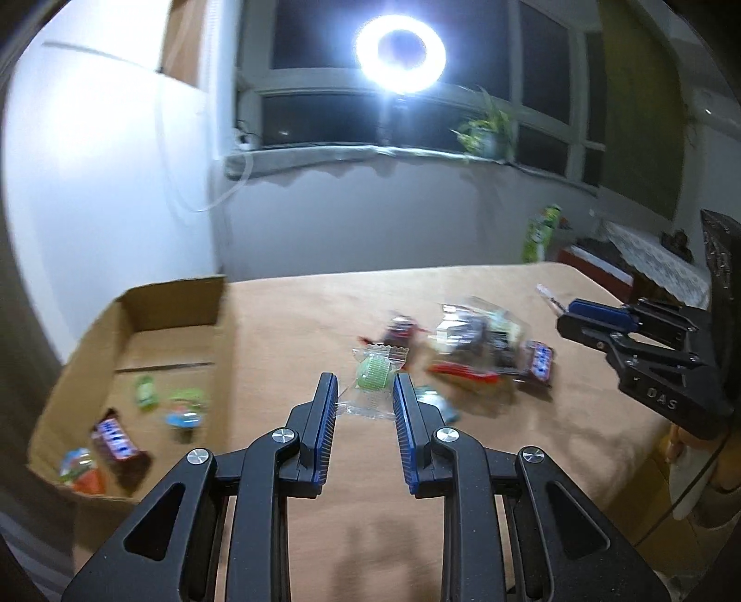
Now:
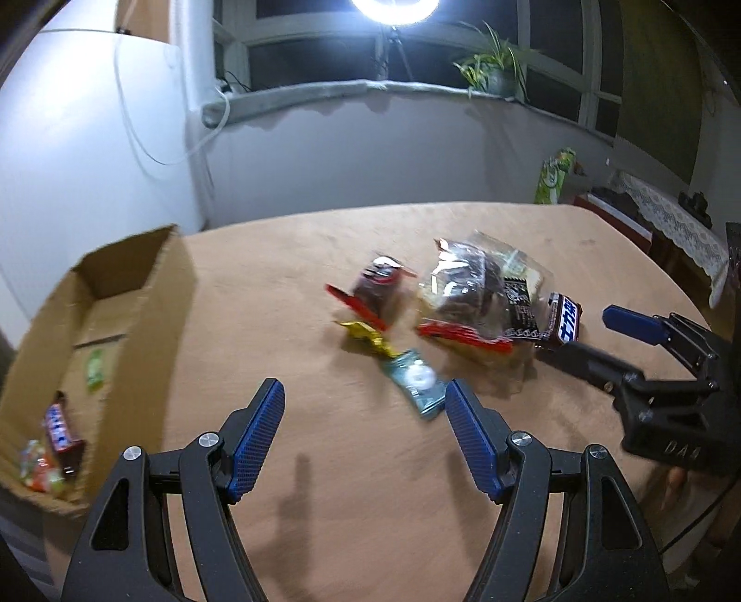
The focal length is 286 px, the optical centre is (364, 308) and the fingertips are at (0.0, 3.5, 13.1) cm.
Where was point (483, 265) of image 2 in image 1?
[476, 322]
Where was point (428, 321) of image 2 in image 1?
[436, 362]
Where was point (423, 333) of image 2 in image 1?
[432, 372]
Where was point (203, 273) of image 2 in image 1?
[243, 321]
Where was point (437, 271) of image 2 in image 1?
[442, 327]
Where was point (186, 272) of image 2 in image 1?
[232, 318]
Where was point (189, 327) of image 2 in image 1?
[240, 365]
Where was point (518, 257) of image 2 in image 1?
[503, 315]
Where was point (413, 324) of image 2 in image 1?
[424, 367]
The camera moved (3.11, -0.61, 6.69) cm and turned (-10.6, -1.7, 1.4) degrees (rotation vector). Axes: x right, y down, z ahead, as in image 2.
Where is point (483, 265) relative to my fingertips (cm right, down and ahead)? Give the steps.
Match in image 1: (476, 322)
Lens distortion: small
Corrected for the turn = (476, 322) rotated by (10.6, 1.7, -1.4) degrees = (487, 266)
Shift in x = 487 - 483 = 4 px, too small to triangulate
Depth by eye ≈ 16.1 cm
Right of the camera ≈ 7.2 cm
Down from the camera ≈ -2.6 cm
From the fingertips = (right, down, depth) - fingertips = (7.2, -2.6, 16.1) - (0.0, 3.5, 13.1) = (7.2, -6.1, 3.0) cm
Would the fingertips close on that exact spot? no
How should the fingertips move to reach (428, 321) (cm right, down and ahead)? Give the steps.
Match in image 1: (436, 362)
Lens distortion: too large to triangulate
Depth by eye ≈ 15.4 cm
Right of the camera = (x - centre x) × depth / focal length = (428 - 364) × 15.4 / 286 = 3.4 cm
Down from the camera = (y - centre y) × depth / focal length = (321 - 308) × 15.4 / 286 = 0.7 cm
From the fingertips = (right, down, depth) - fingertips = (3.4, 0.7, 15.4) - (0.0, 3.5, 13.1) = (3.4, -2.8, 2.3) cm
Would the fingertips close on that exact spot? no
